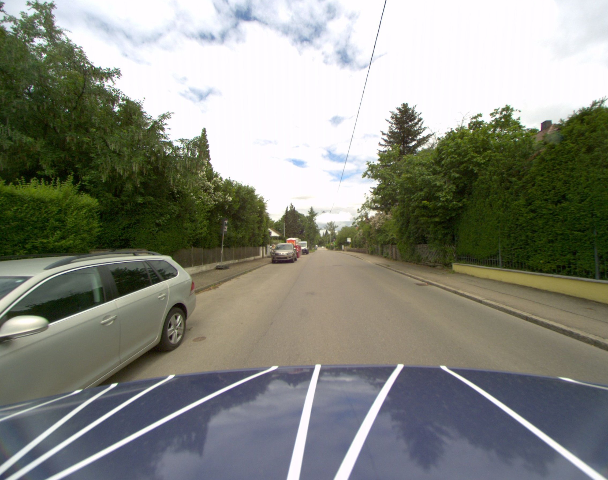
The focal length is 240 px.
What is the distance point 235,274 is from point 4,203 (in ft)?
27.2

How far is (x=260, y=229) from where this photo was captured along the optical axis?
23.9 metres

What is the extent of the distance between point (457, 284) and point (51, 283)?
1003 centimetres

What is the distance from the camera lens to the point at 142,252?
336 inches

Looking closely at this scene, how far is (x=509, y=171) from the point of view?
766 cm

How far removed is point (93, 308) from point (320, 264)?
54.3ft

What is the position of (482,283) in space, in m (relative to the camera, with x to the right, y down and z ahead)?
(6.24, 1.53, 8.10)

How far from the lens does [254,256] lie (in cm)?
2268

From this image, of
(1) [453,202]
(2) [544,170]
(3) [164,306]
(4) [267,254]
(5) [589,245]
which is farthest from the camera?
(4) [267,254]

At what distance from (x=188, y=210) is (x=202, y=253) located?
10.0 ft

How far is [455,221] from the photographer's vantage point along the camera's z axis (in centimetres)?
1028

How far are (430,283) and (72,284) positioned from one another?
9653 mm

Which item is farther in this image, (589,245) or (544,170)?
(544,170)

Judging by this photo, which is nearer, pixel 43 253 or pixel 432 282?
pixel 43 253

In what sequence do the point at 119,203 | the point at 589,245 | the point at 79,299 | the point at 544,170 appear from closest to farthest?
the point at 79,299, the point at 589,245, the point at 544,170, the point at 119,203

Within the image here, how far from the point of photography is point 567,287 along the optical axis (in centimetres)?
544

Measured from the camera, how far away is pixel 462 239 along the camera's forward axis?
32.3 feet

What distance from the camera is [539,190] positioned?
628cm

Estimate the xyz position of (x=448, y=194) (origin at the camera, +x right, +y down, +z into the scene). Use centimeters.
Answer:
(593, -186, 968)

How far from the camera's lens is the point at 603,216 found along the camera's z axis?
15.6ft

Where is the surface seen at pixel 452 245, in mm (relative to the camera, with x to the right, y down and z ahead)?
(6681, 257, 10569)

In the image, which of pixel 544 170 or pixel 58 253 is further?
pixel 544 170

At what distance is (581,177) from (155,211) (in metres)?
12.0
